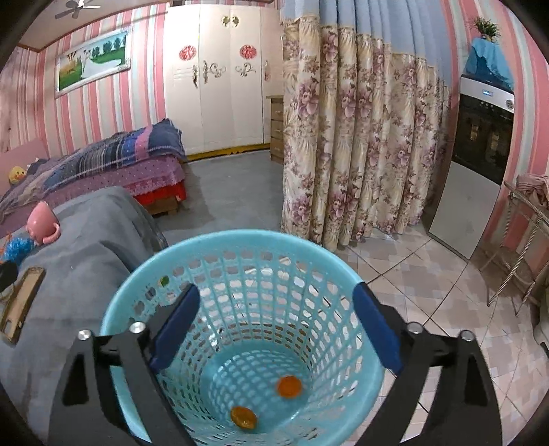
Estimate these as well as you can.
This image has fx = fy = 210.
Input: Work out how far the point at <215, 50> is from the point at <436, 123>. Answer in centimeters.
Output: about 243 cm
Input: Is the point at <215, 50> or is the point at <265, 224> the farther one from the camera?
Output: the point at <215, 50>
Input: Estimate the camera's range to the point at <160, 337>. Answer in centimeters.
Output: about 6 cm
